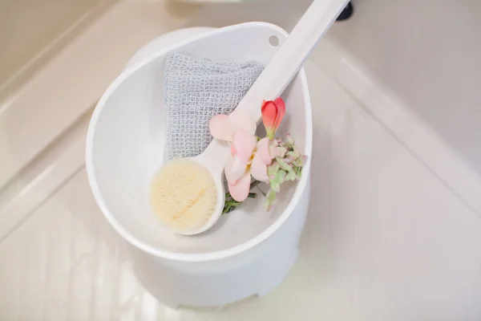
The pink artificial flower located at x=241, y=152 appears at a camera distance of seventy-one centimetres.
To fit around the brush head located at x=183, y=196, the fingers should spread eight centimetres.
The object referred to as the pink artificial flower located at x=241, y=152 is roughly nine centimetres long.
